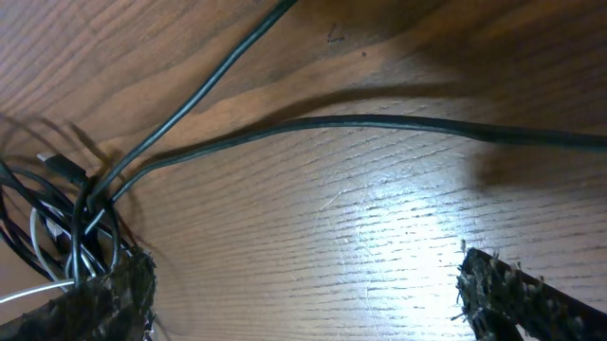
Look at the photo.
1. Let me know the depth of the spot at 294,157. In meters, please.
About 0.141 metres.
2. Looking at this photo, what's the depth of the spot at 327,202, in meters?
About 0.142 metres.
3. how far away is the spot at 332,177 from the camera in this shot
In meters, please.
About 0.137 metres.
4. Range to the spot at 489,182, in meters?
About 0.111 metres.
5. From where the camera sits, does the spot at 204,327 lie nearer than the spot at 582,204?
No.
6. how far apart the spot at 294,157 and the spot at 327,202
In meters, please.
About 0.026 metres.
